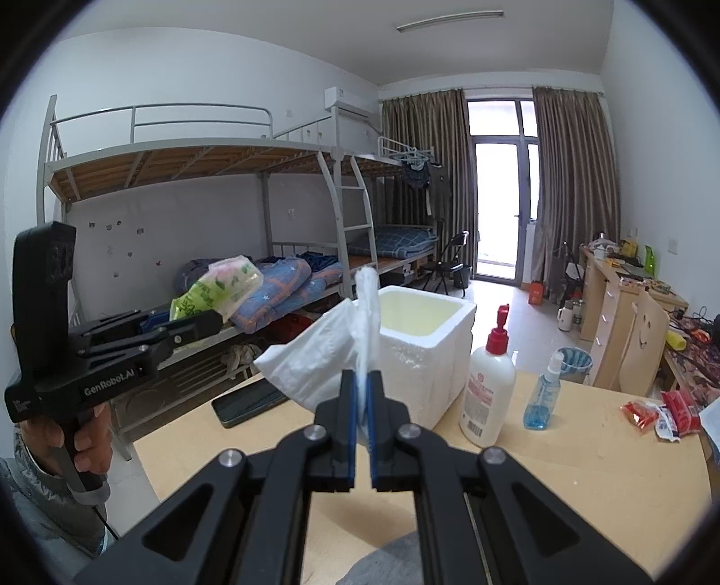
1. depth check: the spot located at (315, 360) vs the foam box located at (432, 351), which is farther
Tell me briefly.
Probably the foam box.
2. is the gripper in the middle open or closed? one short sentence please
it's closed, pinching a white tissue.
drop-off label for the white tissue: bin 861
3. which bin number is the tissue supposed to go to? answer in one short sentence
it should go to bin 861.
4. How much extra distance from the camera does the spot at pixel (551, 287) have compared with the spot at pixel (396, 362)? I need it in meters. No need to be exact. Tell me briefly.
Roughly 2.3 m farther from the camera.
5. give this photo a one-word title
dormitory
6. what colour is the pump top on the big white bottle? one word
red
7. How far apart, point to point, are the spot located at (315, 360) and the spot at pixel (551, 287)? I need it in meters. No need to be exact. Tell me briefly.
Looks like 3.4 m.
